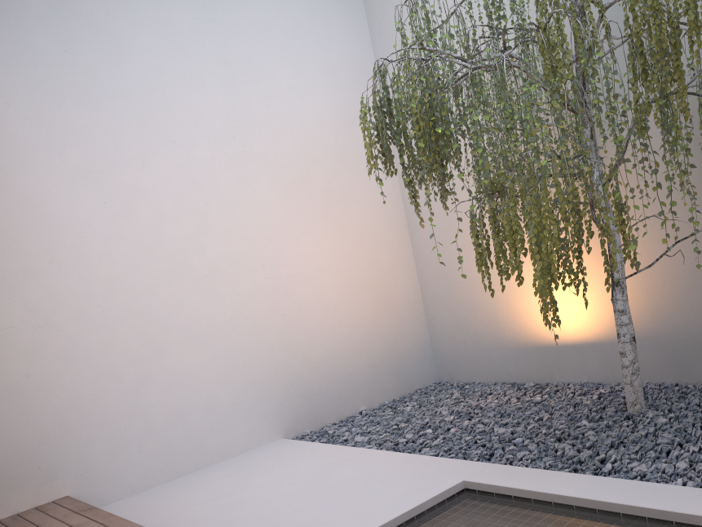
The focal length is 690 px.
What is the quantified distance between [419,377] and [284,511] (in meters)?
2.52

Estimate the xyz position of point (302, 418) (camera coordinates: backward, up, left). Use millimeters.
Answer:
(-5117, -1127, 333)

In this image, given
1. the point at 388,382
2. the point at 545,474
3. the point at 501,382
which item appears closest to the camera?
the point at 545,474

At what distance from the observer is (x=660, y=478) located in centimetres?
259

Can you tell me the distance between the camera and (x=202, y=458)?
471 cm

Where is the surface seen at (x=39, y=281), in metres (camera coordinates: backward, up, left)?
(-4.37, -0.12, 1.68)

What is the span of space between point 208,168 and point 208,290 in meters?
0.81

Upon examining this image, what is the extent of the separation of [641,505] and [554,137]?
2.45 m

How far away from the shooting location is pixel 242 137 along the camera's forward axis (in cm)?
514

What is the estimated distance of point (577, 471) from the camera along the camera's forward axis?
9.69 ft

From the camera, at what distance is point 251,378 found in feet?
16.2

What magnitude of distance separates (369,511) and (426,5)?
12.3 feet

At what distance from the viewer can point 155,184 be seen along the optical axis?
4781 millimetres

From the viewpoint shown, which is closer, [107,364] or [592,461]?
[592,461]

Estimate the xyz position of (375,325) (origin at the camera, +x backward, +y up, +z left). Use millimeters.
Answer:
(-5556, -496, -195)

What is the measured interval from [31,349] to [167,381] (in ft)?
2.44

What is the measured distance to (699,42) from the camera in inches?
95.7

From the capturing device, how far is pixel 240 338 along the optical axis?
494cm

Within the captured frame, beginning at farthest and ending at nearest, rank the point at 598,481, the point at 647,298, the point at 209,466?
the point at 209,466 > the point at 647,298 > the point at 598,481

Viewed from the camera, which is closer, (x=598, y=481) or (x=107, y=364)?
(x=598, y=481)

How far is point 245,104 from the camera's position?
17.0ft

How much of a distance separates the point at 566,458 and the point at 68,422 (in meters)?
2.85

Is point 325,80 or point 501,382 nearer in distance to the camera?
point 501,382
